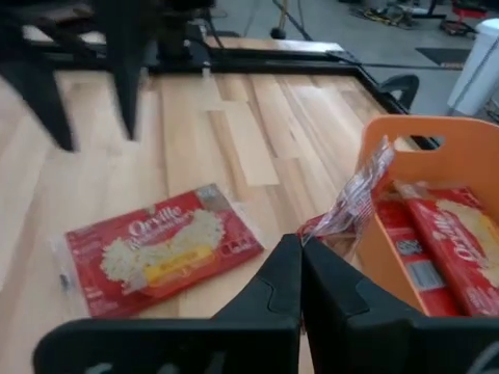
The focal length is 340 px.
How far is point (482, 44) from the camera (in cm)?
222.1
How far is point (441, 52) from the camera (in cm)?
335.7
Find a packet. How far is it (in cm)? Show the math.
Location: (137, 256)
Opposite edges: (64, 285), (244, 224)
Size in pixels = √((244 − 64)² + (285 − 224)²) = 190 px
True size ≈ 17.6 cm
Distance from the camera = focal length × true size / size in pixels = 340 × 17.6 / 190 = 31.5 cm
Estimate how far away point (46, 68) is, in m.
0.205
